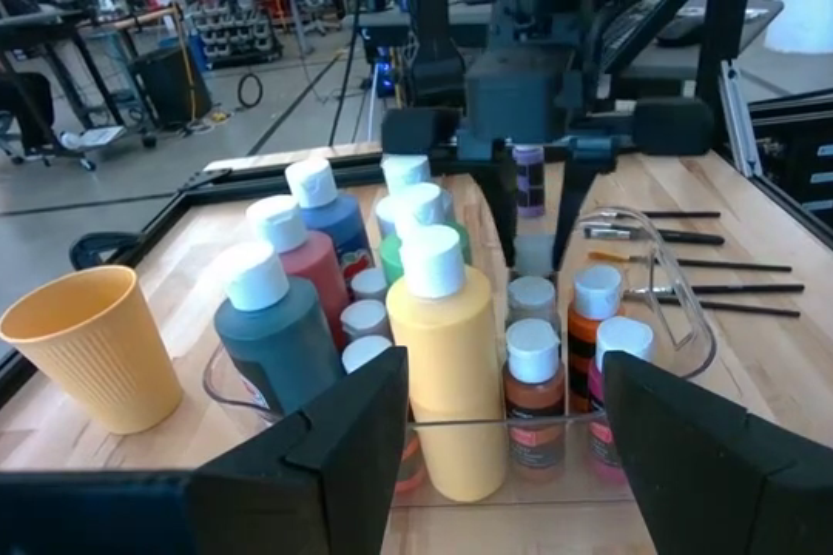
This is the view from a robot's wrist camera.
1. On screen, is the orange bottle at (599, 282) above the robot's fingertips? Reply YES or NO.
YES.
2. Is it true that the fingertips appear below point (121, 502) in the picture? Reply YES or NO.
NO.
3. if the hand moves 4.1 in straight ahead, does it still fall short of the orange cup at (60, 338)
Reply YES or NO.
YES.
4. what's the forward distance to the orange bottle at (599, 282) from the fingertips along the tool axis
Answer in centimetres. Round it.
Approximately 17 cm.
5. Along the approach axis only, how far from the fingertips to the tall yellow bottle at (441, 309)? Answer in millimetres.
Approximately 102 mm.
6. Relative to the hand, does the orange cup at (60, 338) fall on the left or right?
Left.
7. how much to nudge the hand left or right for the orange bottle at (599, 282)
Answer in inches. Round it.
3 in to the right.
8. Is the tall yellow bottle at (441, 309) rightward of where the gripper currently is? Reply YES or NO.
NO.
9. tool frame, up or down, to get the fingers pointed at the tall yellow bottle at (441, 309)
Down.
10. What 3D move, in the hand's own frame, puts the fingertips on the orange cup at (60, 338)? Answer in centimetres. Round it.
25 cm to the left / 8 cm down / 17 cm forward.
